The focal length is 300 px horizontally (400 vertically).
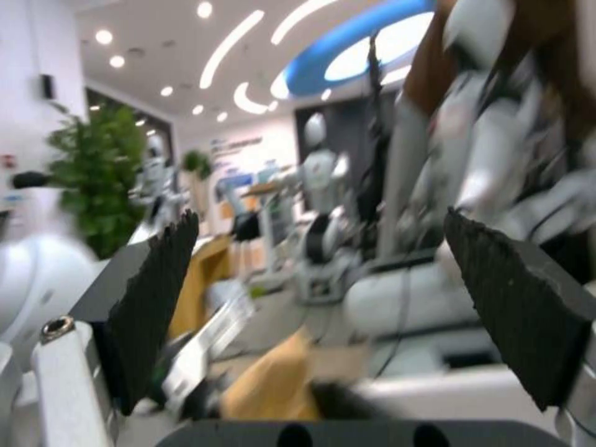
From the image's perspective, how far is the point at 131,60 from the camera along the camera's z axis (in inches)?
173.54

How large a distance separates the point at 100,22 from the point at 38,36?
0.803 metres

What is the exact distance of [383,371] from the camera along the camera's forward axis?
0.859 m

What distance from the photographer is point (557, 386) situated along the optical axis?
7.5 cm

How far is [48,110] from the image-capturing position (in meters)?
3.034

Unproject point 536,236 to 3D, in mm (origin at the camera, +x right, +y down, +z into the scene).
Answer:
(552, 29, 696)

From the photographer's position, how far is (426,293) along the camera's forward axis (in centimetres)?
86.7

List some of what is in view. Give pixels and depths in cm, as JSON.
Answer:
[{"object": "brown paper", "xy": [273, 385], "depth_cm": 23.7}]

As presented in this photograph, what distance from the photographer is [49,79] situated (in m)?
3.033

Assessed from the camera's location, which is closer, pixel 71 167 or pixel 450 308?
pixel 450 308

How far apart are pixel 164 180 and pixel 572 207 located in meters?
3.343

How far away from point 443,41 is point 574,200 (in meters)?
0.512

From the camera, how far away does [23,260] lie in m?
0.269

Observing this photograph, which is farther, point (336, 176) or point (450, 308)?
point (336, 176)

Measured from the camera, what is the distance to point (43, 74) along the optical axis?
3011mm

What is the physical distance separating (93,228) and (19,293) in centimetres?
299.9

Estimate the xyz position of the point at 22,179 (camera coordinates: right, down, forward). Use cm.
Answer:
(-226.3, -24.4, 246.4)

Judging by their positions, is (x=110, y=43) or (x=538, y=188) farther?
(x=110, y=43)
